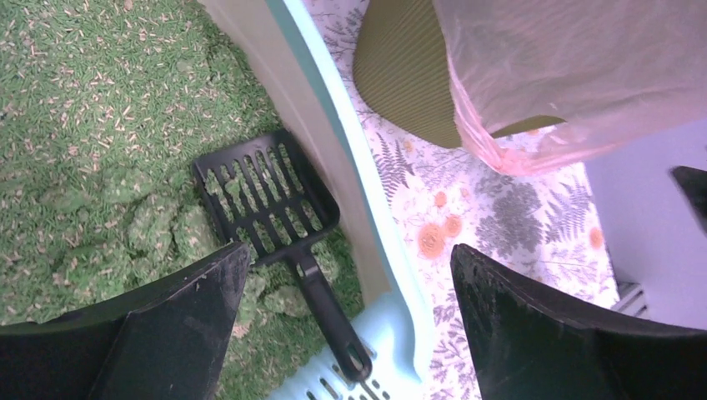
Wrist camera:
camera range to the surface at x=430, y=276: 44.3 centimeters
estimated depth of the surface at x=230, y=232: 31.3 centimeters
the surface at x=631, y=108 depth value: 27.0 centimeters
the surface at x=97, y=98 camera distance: 28.3 centimeters
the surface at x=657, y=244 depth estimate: 62.7 centimeters
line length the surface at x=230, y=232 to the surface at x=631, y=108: 33.7 centimeters
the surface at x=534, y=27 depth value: 24.6 centimeters
